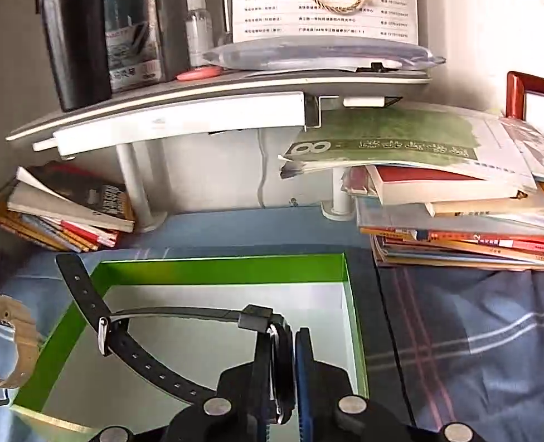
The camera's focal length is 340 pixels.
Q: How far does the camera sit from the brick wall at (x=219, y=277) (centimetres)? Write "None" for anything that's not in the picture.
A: None
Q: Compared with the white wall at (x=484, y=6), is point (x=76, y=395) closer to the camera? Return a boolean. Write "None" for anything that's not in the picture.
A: true
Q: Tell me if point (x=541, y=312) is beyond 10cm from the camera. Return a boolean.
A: true
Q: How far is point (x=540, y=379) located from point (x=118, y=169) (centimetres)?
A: 70.7
